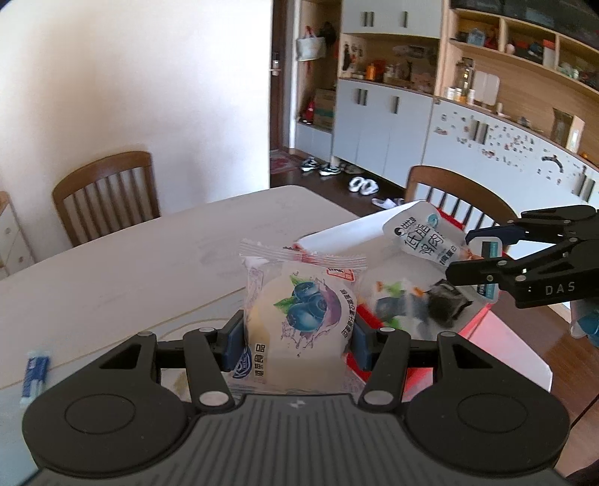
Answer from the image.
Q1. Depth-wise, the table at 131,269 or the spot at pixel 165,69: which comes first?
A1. The table at 131,269 is in front.

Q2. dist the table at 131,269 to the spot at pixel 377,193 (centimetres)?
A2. Estimated: 222.0 cm.

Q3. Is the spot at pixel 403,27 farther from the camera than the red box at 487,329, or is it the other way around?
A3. Farther: the spot at pixel 403,27

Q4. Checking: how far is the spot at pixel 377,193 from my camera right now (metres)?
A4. I'd estimate 2.356 m.

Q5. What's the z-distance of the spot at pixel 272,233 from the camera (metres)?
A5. It's about 0.550 m away.

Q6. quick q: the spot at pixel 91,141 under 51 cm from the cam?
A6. No.

